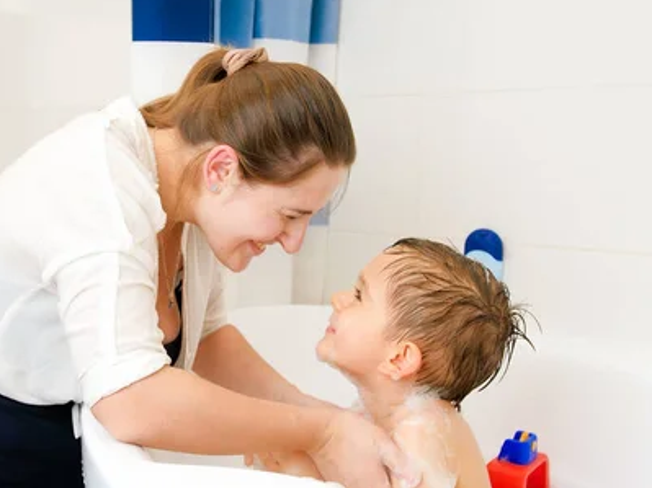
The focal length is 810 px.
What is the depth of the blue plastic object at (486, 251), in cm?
160.1
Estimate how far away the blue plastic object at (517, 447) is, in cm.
126.9
